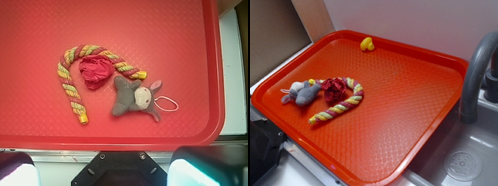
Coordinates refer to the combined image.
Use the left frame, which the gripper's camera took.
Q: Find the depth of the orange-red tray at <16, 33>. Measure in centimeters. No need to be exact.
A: 28 centimeters
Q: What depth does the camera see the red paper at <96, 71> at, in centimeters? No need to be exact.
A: 26 centimeters
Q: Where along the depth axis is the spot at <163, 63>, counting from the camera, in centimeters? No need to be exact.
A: 31 centimeters
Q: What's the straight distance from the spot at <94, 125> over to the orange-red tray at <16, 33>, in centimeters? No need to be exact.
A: 21 centimeters
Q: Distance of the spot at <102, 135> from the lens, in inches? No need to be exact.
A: 11 inches
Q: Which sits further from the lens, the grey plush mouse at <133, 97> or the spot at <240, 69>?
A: The spot at <240, 69>
